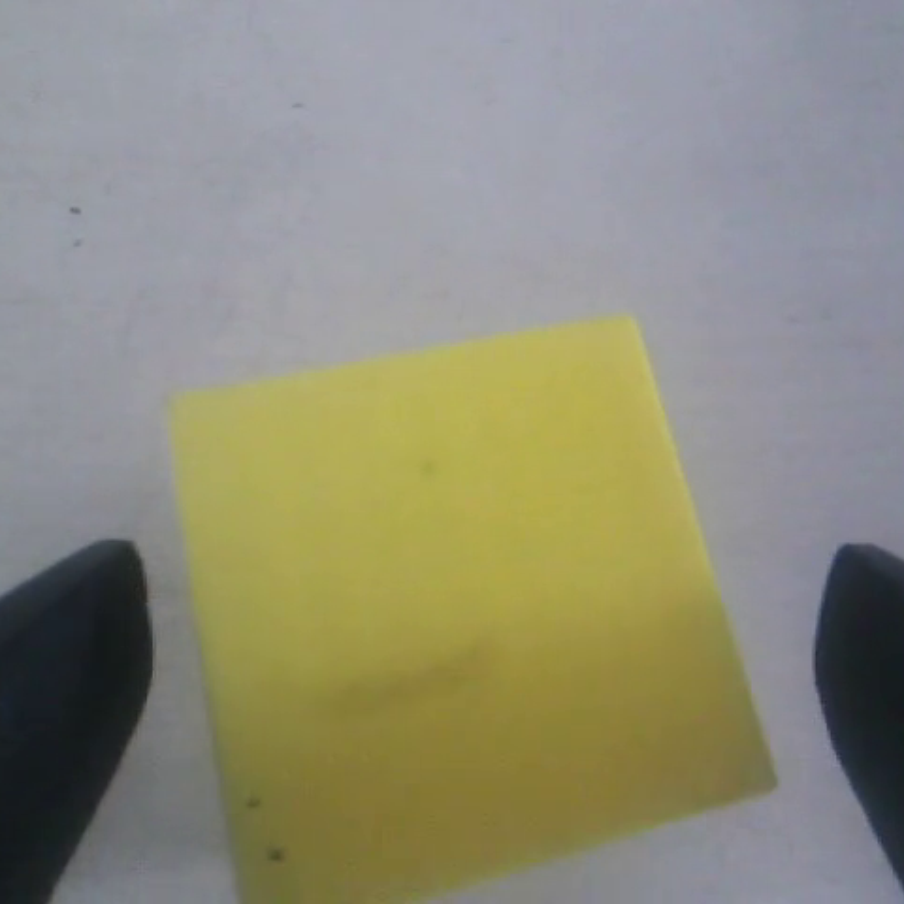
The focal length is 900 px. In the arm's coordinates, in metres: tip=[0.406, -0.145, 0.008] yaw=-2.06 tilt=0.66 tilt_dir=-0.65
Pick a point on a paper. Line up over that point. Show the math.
Paper: at (475, 677)
Going straight down, the gripper lands at: (495, 623)
Gap right in the picture ≈ -0.004 m
Gap up in the picture ≈ -0.007 m
Picture right, in the arm's axes = (cos(yaw), sin(yaw)) = (cos(-2.06), sin(-2.06)) = (-0.470, -0.883)
Picture up, in the arm's axes = (-sin(yaw), cos(yaw)) = (0.883, -0.470)
Move = gap right × picture right + gap up × picture up = -0.004 × (-0.470, -0.883) + (-0.007) × (0.883, -0.470) = (-0.004, 0.007) m
Goal = tip + move = (0.406, -0.145) + (-0.004, 0.007) = (0.402, -0.138) m
Distance to move = √((-0.004)² + 0.007²) = 0.008 m
Already lined up (within 0.02 m)? 0.008 < 0.02, so yes
